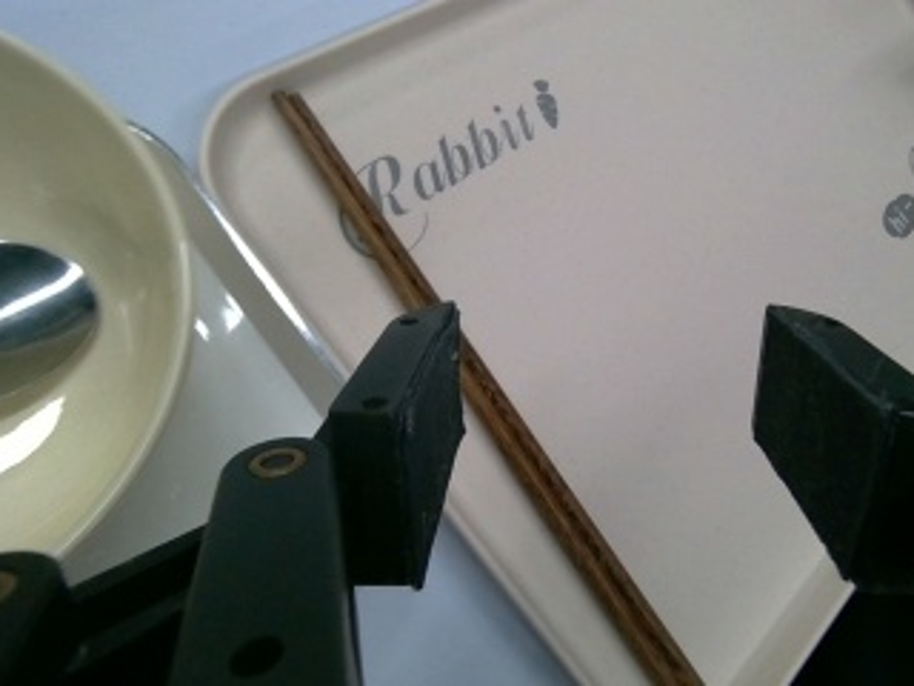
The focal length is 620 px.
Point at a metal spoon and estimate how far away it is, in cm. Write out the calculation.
Pixel: (21, 307)
Edge pixels: (19, 244), (19, 387)
Size in pixels = 387 - 244 = 143 px
Actual size ≈ 3.5 cm
Distance = focal length × actual size / size in pixels = 620 × 3.5 / 143 = 15.2 cm
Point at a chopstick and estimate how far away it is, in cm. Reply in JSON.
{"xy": [646, 635], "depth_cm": 20.8}
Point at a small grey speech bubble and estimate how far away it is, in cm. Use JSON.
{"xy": [898, 221], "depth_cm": 30.7}
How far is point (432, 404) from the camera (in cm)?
8.8
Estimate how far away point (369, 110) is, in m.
0.210
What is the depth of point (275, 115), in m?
0.197
